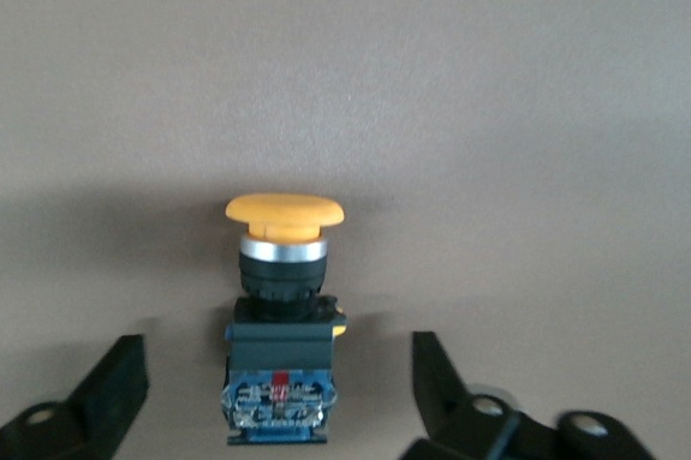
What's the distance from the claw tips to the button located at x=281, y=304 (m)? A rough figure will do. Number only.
0.02

